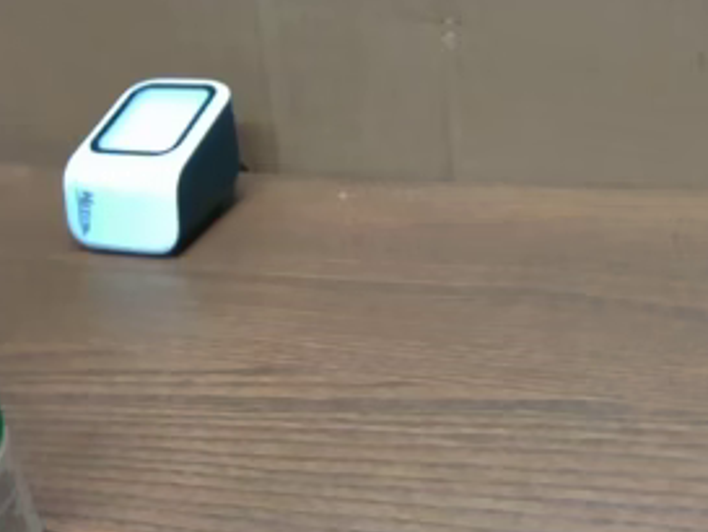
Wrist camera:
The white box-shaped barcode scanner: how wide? 4.7 inches
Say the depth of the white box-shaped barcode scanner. 21.8 inches
